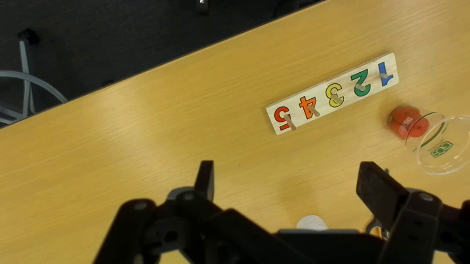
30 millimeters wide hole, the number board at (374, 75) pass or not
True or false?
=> false
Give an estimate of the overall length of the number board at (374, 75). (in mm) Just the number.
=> 216
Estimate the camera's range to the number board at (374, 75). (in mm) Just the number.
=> 431
